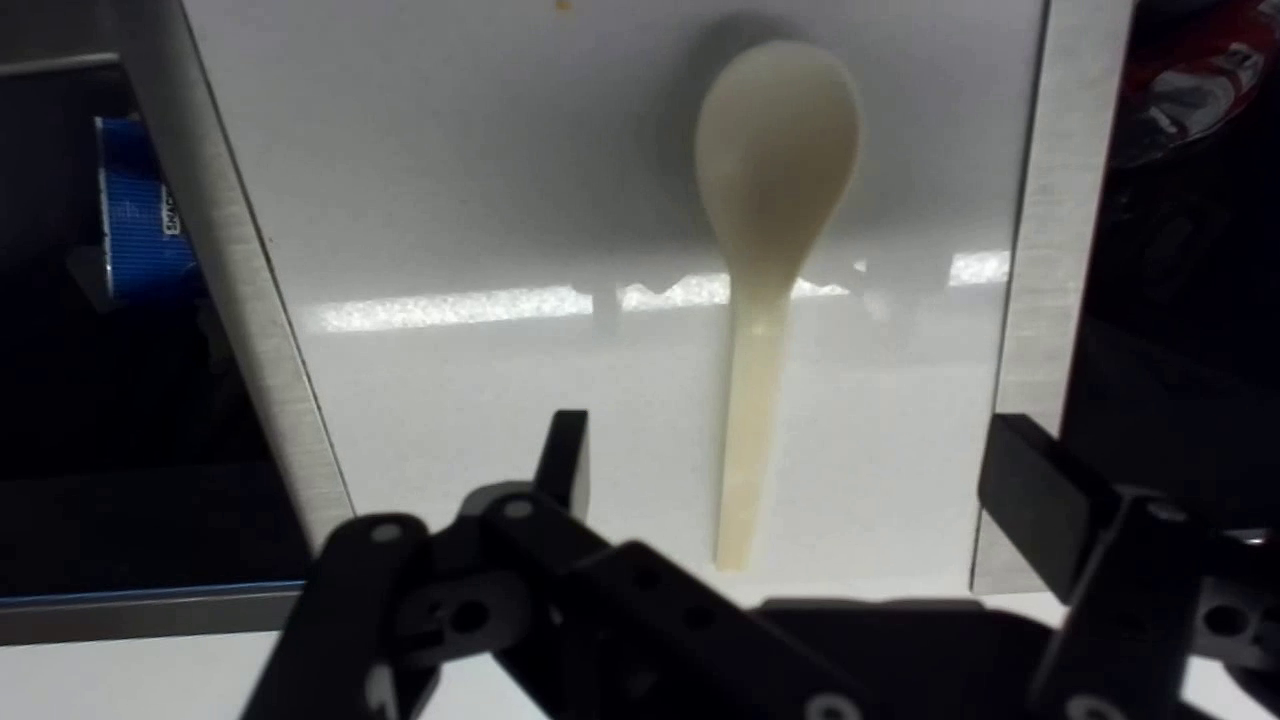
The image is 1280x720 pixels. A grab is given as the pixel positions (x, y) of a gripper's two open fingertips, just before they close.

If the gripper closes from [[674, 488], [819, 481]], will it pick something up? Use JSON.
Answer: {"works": false, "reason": "slips"}

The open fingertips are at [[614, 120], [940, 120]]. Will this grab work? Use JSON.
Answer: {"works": true}

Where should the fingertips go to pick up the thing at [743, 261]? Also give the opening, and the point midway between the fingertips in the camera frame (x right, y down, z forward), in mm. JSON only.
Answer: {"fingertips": [[680, 299], [830, 306]], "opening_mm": 36, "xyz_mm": [26, -14, 177]}

